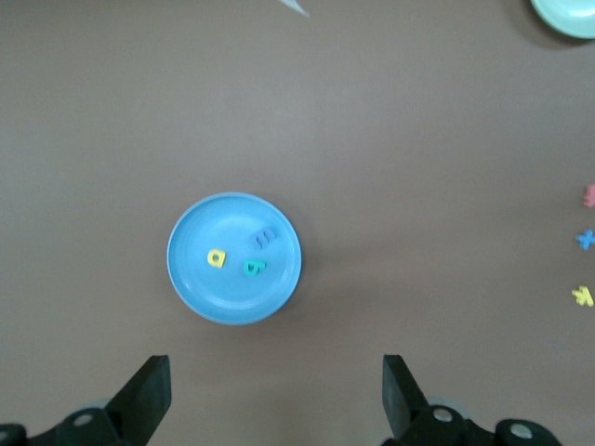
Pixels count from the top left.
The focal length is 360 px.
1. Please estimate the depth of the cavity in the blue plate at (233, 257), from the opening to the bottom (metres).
0.02
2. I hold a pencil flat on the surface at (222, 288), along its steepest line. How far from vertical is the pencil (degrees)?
87
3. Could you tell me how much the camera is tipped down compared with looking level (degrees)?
82
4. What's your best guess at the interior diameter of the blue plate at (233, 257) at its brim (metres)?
0.19
